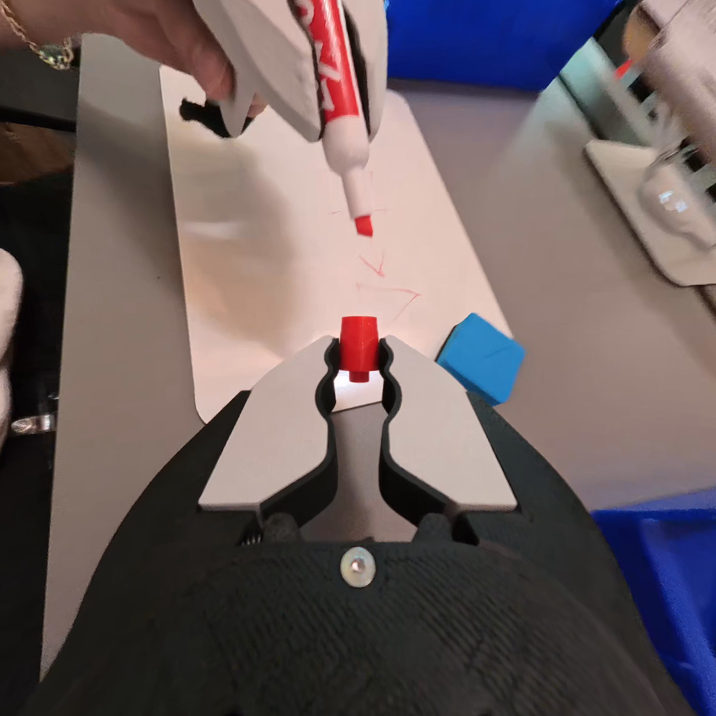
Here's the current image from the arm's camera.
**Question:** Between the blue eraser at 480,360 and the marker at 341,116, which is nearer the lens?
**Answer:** That's the marker.

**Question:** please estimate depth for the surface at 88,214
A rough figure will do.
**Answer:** 188 mm from the camera.

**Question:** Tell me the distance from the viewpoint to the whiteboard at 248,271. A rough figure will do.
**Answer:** 203 mm.

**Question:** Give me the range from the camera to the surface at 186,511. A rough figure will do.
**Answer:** About 62 mm from the camera.

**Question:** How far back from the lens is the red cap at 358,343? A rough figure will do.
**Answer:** Looks like 124 mm.

